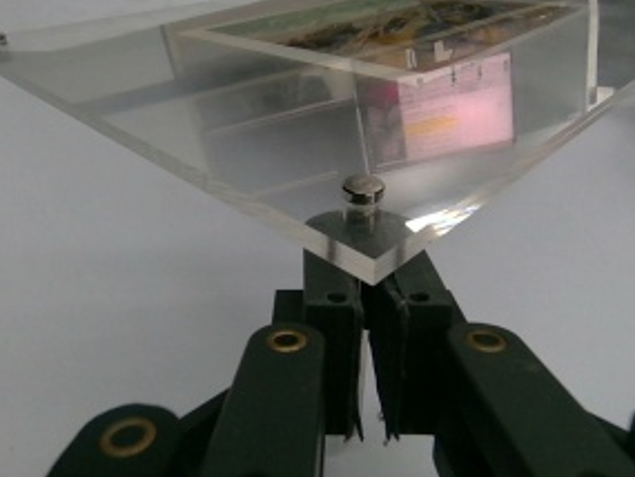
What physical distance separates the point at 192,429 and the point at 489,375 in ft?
0.132

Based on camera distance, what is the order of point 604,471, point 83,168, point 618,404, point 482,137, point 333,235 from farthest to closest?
point 83,168 > point 618,404 > point 482,137 > point 333,235 > point 604,471

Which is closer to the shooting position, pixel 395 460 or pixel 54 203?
pixel 395 460

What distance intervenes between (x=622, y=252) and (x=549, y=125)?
10.9 cm

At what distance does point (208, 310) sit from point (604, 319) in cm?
14.0

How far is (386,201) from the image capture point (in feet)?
0.304

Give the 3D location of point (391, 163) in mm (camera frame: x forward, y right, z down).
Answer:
(109, 17, -17)

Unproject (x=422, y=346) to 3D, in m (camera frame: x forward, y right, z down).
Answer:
(0.078, 0.017, 0.017)

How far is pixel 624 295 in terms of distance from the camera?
188 mm

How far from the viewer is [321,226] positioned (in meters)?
0.086

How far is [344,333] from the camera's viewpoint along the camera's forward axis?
0.259 feet

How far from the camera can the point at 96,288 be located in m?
0.146

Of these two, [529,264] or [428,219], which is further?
[529,264]

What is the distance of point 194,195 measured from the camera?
18.3cm

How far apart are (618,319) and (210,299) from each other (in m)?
0.146

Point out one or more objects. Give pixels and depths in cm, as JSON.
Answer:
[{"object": "small metal standoff cap", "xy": [362, 190], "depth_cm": 8.9}]

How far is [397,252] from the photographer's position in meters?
0.081

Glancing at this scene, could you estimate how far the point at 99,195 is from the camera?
0.174 metres
